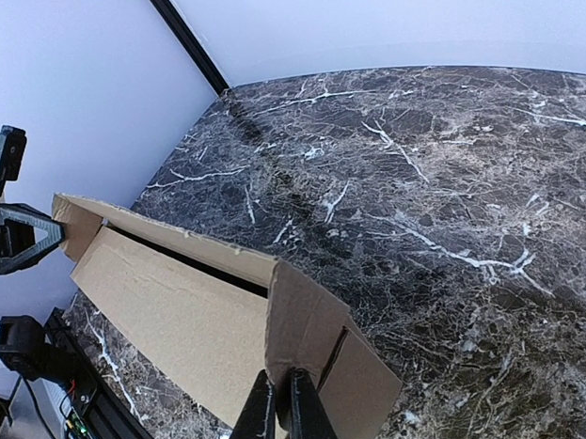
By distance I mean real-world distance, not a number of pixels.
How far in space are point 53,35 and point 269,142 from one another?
0.539 metres

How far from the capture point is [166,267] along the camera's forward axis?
0.188 m

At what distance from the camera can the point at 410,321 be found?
0.928 feet

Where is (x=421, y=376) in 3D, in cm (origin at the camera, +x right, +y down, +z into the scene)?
(11.5, 13.8, 24.7)

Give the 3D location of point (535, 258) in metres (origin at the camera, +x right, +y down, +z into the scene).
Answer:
(0.240, 0.039, 0.255)

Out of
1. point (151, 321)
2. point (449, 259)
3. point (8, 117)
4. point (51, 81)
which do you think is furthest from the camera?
point (51, 81)

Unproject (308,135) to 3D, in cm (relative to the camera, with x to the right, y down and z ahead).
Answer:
(2.5, -13.9, 52.3)

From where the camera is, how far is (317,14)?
54.8 cm

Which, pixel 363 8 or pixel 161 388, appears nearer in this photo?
pixel 161 388

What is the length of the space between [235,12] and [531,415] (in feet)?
2.741

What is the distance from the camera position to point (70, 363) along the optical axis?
40.3cm

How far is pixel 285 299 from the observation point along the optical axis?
0.089 m

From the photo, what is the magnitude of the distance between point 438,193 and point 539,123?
19.2 centimetres

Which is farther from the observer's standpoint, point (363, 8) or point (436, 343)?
point (363, 8)

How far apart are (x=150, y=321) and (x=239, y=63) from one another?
745 millimetres

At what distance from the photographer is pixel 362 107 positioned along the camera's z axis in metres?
0.508

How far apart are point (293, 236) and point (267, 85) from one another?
0.458 metres

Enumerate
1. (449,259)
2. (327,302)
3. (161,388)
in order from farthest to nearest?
1. (161,388)
2. (449,259)
3. (327,302)

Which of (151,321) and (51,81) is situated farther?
(51,81)

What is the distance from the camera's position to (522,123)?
0.349 m

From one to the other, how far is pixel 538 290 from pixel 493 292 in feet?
0.154

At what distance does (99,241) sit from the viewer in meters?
0.253

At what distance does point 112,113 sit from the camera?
630 millimetres
